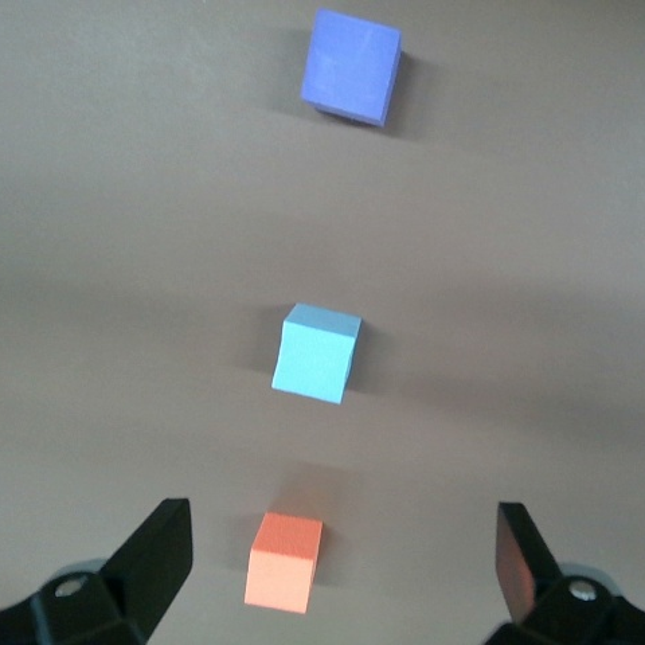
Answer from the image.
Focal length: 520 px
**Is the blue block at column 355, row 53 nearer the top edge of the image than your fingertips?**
Yes.

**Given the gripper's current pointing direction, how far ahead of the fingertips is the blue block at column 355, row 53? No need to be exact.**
Roughly 22 cm.

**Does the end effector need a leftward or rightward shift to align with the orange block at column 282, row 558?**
Left for the orange block at column 282, row 558.

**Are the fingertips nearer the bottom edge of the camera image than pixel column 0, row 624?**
No.

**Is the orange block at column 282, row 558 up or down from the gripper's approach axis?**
Shift down.

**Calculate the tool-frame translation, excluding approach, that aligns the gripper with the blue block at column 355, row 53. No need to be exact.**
Shift 1 cm left and 22 cm up.

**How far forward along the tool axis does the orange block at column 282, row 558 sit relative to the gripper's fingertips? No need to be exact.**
30 cm forward.

